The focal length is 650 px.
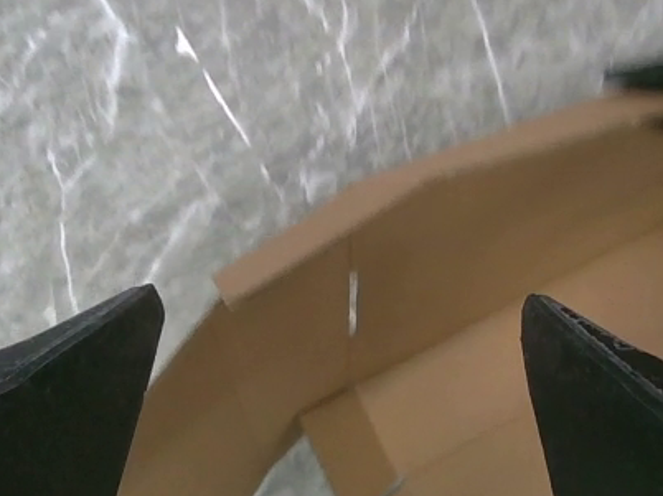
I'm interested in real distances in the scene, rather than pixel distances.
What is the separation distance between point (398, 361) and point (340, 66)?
0.203 m

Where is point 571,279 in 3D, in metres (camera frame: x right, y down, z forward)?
(0.152, 0.020, 0.403)

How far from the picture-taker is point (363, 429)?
0.362 meters

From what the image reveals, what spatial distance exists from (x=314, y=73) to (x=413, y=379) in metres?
0.211

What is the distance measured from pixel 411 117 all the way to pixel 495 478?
0.231 metres

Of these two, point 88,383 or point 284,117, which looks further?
point 284,117

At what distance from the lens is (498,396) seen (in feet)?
1.232

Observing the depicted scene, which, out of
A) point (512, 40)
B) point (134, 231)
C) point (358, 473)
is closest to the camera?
point (358, 473)

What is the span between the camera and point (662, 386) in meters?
0.088

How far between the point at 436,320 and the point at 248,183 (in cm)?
14.5

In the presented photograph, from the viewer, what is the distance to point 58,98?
16.08 inches

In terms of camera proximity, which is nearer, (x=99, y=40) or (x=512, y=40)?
(x=99, y=40)

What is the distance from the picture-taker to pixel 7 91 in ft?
1.334

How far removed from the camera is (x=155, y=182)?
398 millimetres

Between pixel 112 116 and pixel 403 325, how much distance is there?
0.227m

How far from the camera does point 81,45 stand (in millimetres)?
422

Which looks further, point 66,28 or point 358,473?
point 66,28

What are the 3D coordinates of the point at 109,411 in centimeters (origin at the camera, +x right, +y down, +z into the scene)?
(-4.2, 3.1, 12.4)

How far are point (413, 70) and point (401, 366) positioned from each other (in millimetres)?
204

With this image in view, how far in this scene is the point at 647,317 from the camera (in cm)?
40.2

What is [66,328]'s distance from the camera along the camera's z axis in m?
0.119

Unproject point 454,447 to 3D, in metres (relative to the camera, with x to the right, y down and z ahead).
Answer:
(0.070, 0.112, 0.363)

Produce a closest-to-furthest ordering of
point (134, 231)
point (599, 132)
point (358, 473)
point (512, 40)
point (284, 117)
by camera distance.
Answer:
point (599, 132)
point (358, 473)
point (134, 231)
point (284, 117)
point (512, 40)
